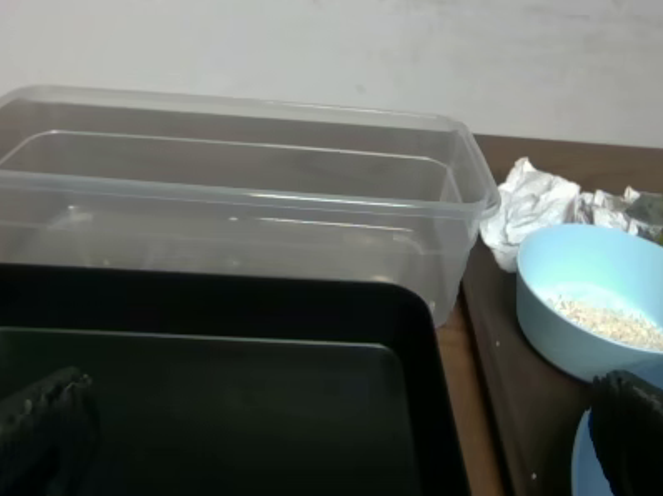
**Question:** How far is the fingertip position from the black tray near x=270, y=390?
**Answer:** 209 mm

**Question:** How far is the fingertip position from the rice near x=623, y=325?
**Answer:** 307 mm

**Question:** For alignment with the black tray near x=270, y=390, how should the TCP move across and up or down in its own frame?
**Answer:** left: 39 mm, down: 143 mm

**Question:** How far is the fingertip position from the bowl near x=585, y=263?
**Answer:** 323 mm

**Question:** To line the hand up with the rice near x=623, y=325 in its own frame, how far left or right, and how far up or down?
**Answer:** right: 178 mm, down: 145 mm

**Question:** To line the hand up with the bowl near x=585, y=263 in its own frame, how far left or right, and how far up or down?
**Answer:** right: 167 mm, down: 125 mm

